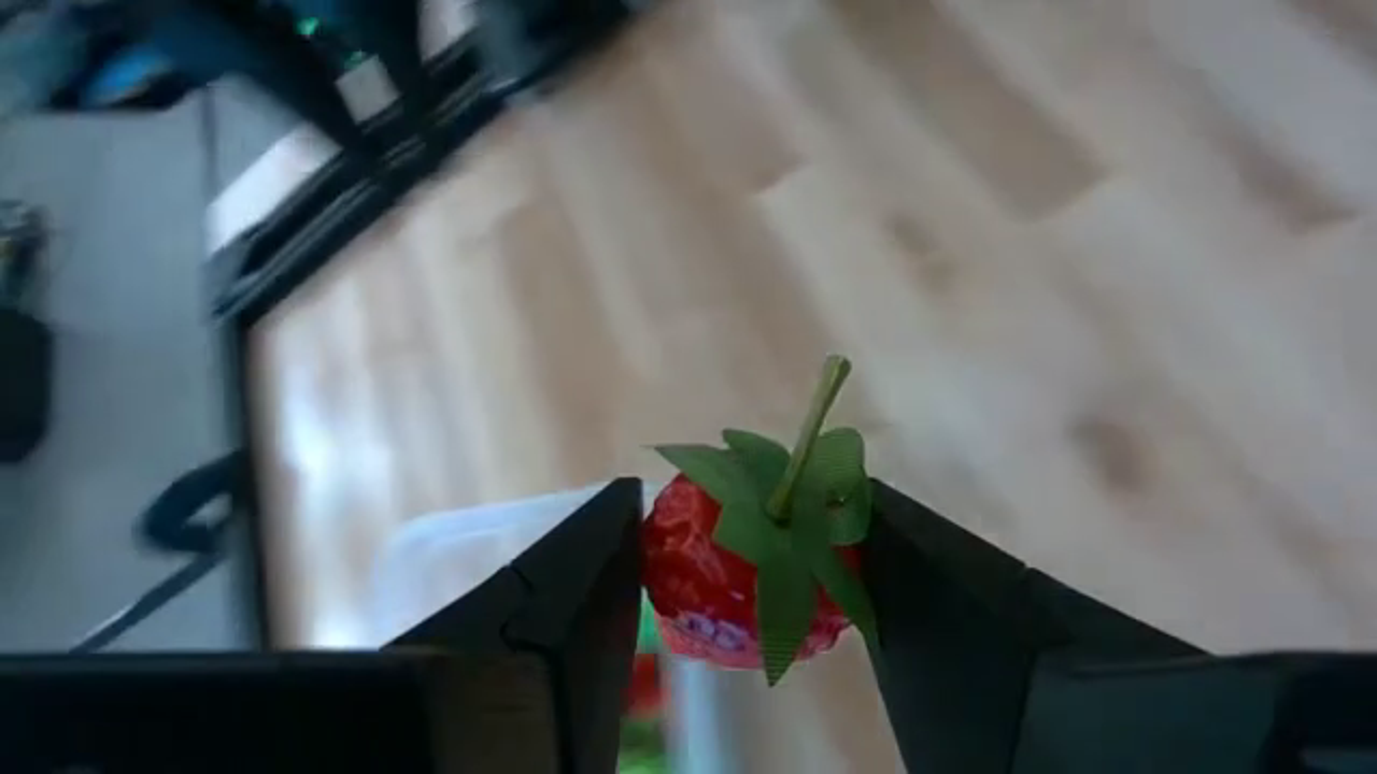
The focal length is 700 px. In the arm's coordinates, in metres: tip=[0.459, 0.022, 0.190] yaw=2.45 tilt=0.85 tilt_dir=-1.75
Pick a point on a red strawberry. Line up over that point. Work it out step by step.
Red strawberry: pixel (721, 581)
Spot straight below the gripper: (758, 515)
Gap right in the picture ≈ 0.005 m (measured parallel to the ground, though from here the point appears left of the landing spot)
Gap up in the picture ≈ -0.013 m
Picture right, in the arm's axes = (cos(yaw), sin(yaw)) = (cos(2.45), sin(2.45)) = (-0.770, 0.638)
Picture up, in the arm's axes = (-sin(yaw), cos(yaw)) = (-0.638, -0.770)
Move = gap right × picture right + gap up × picture up = 0.005 × (-0.770, 0.638) + (-0.013) × (-0.638, -0.770) = (0.004, 0.013) m
New position = tip + move = (0.459, 0.022) + (0.004, 0.013) = (0.463, 0.035) m
Length of the move = √(0.004² + 0.013²) = 0.014 m
Lined up already (within 0.02 m)? 0.014 < 0.02, so yes
